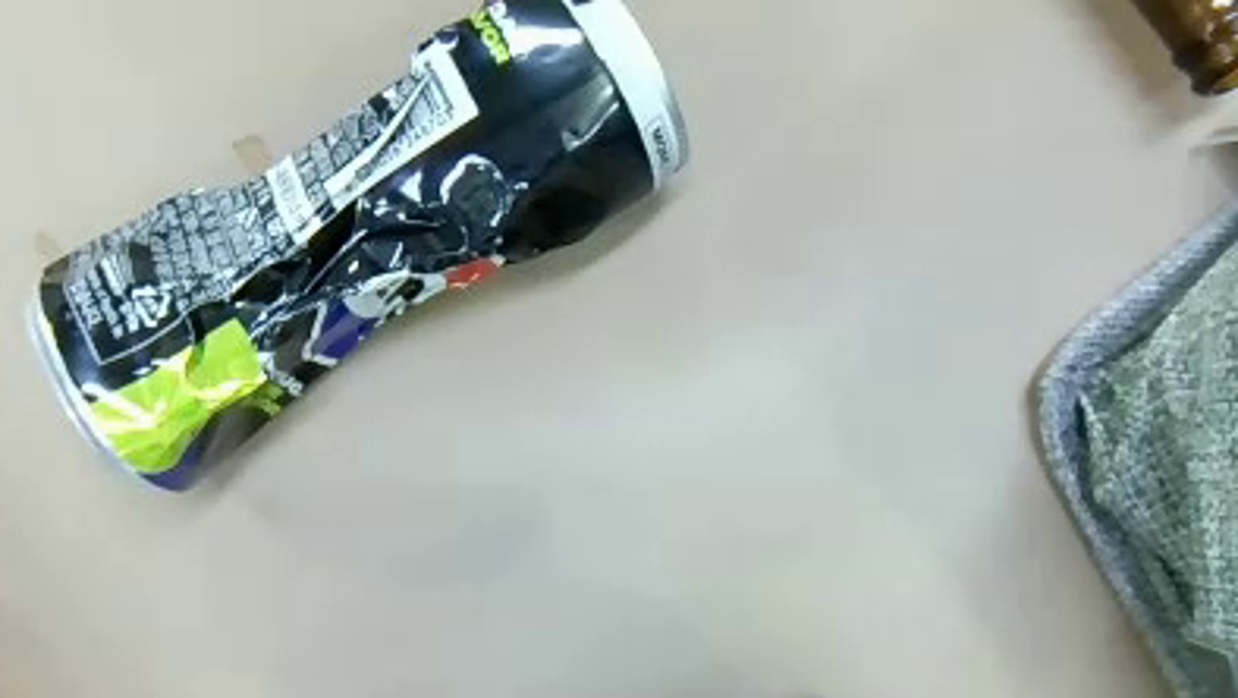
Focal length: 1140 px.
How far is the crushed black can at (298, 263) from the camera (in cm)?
21.6
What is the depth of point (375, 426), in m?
0.253
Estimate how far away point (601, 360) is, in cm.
24.7
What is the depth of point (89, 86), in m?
0.273
